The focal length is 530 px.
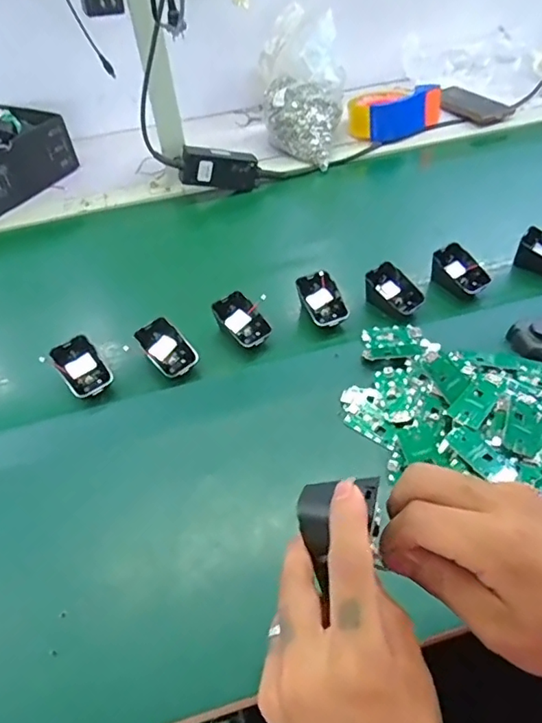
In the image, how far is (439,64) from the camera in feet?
3.46

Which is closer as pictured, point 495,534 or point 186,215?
point 495,534

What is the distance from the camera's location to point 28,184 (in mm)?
844

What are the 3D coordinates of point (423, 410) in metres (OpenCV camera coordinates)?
(0.147, 0.047, 0.510)

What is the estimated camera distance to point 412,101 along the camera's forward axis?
887 millimetres

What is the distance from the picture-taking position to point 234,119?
3.374 feet

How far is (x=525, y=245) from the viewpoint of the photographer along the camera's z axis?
645 millimetres

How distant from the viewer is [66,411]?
0.56m

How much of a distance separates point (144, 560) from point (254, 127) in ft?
2.64

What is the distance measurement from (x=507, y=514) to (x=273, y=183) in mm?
730

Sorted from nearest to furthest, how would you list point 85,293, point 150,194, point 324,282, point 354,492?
point 354,492
point 324,282
point 150,194
point 85,293

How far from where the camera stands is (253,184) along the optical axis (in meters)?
0.84

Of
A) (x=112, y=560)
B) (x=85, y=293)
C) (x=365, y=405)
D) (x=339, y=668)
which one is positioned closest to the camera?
(x=339, y=668)

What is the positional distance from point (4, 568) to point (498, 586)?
41.8 centimetres

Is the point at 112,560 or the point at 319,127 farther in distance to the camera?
the point at 319,127

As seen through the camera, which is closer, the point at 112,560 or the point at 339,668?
the point at 339,668

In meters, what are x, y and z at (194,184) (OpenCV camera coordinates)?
(-0.115, -0.267, 0.798)

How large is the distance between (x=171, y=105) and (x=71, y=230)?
0.27 m

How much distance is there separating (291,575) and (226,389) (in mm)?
322

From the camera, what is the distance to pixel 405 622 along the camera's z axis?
0.826 ft

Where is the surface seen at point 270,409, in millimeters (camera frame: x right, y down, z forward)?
(0, 49, 543)

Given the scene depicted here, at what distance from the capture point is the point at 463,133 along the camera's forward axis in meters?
0.94

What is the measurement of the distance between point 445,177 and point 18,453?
0.85 metres
